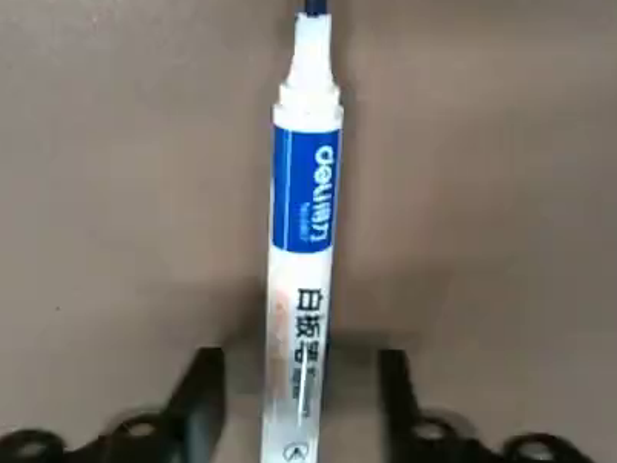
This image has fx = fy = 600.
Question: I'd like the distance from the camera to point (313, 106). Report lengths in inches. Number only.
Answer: 4.7

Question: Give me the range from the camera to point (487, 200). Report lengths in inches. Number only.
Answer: 5.5

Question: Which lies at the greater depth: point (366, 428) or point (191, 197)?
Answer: point (366, 428)

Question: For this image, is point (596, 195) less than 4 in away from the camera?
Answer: no

